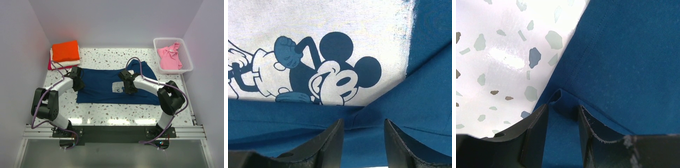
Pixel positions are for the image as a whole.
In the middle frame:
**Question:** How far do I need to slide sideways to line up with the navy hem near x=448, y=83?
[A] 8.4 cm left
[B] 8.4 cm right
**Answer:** B

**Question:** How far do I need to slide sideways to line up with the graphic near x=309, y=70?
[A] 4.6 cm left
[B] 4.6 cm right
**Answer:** A

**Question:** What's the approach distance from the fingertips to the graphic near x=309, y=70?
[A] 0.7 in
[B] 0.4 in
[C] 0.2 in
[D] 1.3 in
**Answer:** D

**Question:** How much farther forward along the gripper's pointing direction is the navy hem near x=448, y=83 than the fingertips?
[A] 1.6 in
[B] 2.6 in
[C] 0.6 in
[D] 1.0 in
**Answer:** A

